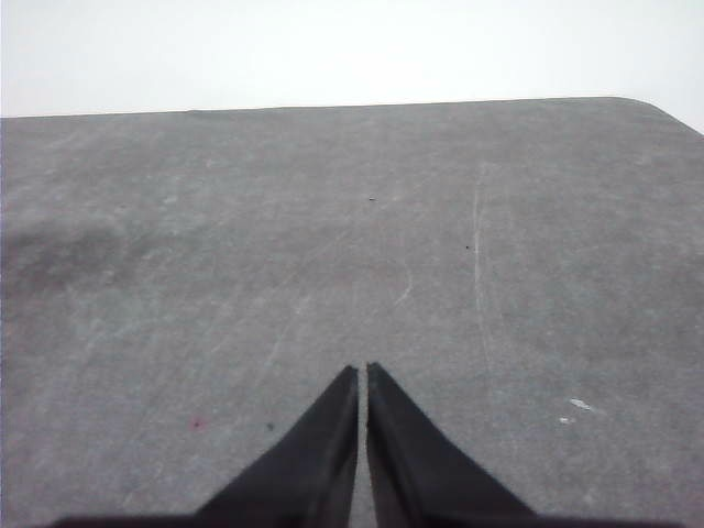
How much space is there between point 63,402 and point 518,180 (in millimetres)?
407

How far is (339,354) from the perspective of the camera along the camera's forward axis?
29.0 cm

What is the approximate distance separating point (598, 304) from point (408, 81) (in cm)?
47.0

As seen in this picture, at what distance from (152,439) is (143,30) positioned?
0.587 m

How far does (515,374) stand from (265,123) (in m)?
0.491

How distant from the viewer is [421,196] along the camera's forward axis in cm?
45.9

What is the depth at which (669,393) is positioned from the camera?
0.851ft

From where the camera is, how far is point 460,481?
7.4 cm

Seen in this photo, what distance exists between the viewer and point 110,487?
0.224 m

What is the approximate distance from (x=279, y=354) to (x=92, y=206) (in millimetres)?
281

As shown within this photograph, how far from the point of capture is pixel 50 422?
0.836 ft

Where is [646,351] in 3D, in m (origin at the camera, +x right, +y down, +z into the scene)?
(0.163, 0.051, 0.286)

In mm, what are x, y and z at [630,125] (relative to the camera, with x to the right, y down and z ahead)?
(322, -164, 599)

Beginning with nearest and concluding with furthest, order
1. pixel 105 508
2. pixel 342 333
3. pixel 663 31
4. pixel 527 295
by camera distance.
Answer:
1. pixel 105 508
2. pixel 342 333
3. pixel 527 295
4. pixel 663 31

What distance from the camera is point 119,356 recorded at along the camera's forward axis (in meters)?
0.294

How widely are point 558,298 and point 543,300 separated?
0.010 m

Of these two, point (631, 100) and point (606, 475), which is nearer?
point (606, 475)

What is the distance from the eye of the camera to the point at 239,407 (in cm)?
26.0

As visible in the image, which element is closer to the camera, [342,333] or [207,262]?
[342,333]

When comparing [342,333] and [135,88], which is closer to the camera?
[342,333]

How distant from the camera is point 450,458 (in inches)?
3.18

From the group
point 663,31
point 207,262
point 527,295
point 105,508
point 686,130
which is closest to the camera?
point 105,508

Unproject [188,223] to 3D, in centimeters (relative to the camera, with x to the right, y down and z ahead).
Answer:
(-14.8, -3.3, 42.8)
